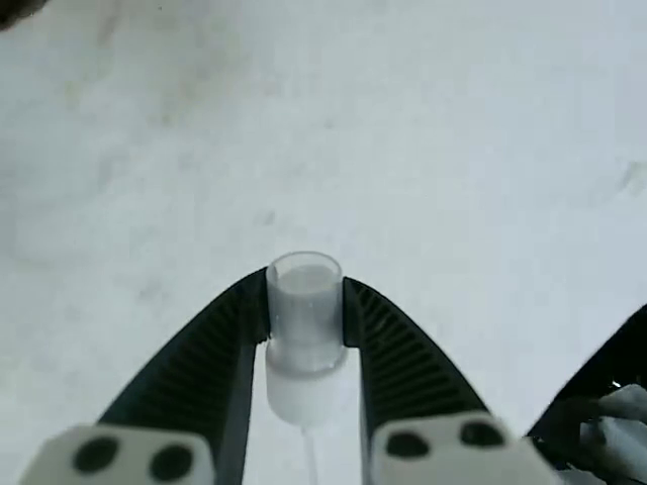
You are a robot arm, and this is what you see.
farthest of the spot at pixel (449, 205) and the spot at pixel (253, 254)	The spot at pixel (449, 205).
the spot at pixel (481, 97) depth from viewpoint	10 inches.
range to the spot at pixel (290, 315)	5 inches.
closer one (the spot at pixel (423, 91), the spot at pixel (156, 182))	The spot at pixel (156, 182).
